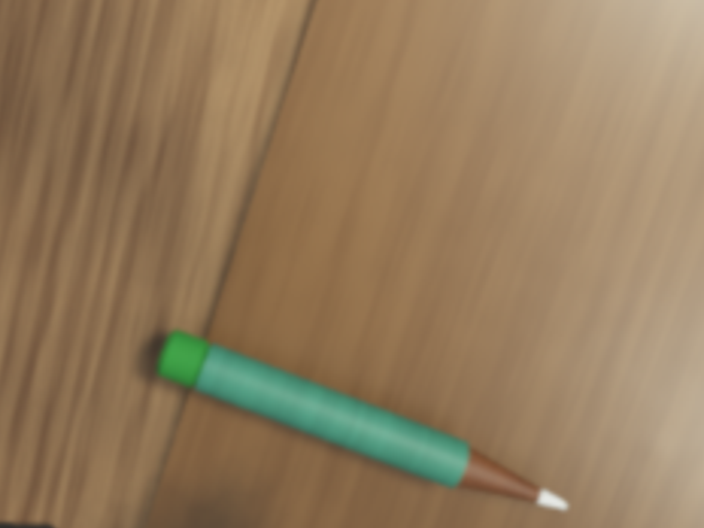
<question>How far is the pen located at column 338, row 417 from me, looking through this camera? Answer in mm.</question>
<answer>~189 millimeters</answer>
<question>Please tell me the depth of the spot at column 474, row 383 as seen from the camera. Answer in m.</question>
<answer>~0.201 meters</answer>
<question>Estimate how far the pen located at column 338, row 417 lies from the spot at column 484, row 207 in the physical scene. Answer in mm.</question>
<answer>~51 millimeters</answer>
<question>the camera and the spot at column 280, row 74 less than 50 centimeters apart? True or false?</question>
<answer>True</answer>
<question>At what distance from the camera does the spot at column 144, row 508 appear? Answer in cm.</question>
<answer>~20.2 centimeters</answer>
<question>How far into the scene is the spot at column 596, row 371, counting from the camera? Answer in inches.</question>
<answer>~7.9 inches</answer>
